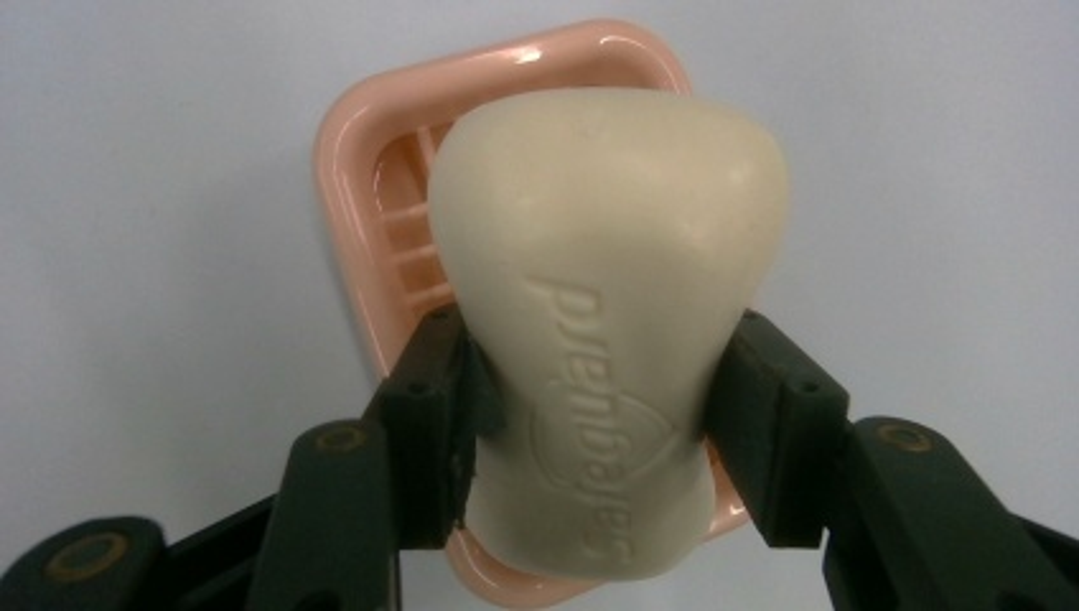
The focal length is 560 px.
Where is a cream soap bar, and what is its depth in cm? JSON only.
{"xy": [609, 194], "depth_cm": 7.2}
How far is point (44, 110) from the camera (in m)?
0.133
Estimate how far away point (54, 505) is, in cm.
14.2
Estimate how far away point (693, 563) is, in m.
0.176
